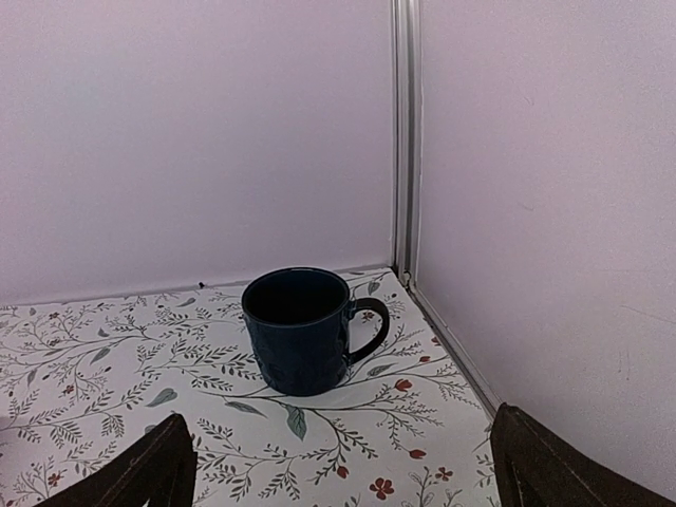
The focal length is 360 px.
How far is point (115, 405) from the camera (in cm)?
27.2
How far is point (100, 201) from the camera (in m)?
0.423
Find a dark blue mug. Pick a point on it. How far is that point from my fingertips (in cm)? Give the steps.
Where the fingertips would meet: pixel (344, 435), depth ≈ 9.3 cm
Dark blue mug: pixel (306, 330), depth ≈ 25.6 cm
Ahead = object depth - fingertip depth = 25.6 - 9.3 = 16.3 cm
Right of the fingertips ≈ -2.5 cm
Down from the fingertips ≈ 0.5 cm
Distance = √(ahead² + right² + down²) = √(16.3² + (-2.5)² + 0.5²) = 16.5 cm
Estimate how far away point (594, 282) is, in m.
0.204
